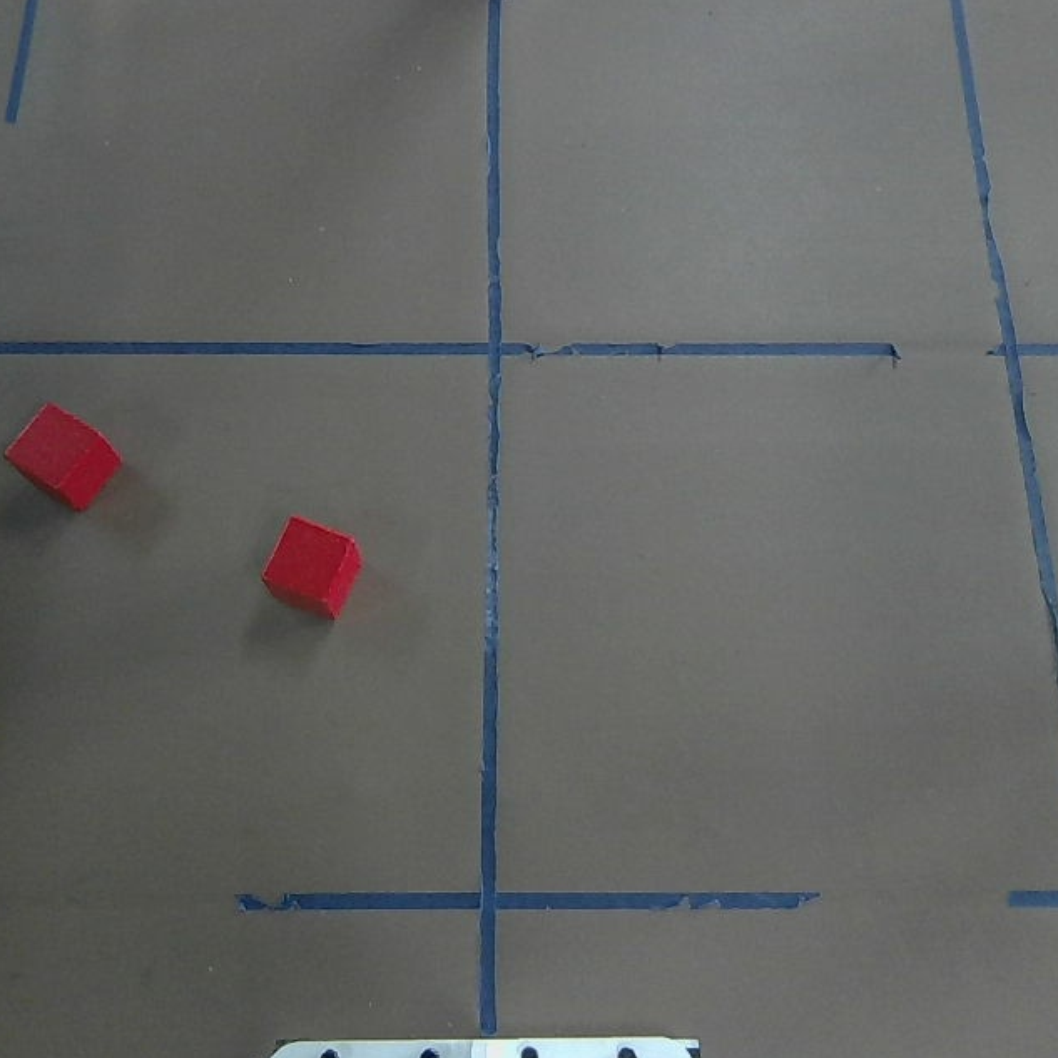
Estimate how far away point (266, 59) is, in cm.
99.1
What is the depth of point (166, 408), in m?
0.883
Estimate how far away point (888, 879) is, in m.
0.765
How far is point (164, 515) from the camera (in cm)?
85.2
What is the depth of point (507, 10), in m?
1.018
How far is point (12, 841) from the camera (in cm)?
76.5
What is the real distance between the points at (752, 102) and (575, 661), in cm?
49.8
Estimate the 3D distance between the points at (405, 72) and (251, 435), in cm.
35.0
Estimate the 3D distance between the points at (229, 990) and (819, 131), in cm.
78.9
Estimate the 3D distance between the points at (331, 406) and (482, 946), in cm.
39.9
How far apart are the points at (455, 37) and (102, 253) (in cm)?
34.9
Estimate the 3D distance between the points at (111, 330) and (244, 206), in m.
0.147
